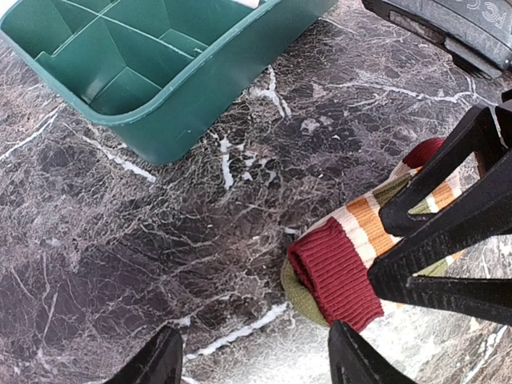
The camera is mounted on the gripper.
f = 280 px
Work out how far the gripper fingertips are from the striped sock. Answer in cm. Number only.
7.5
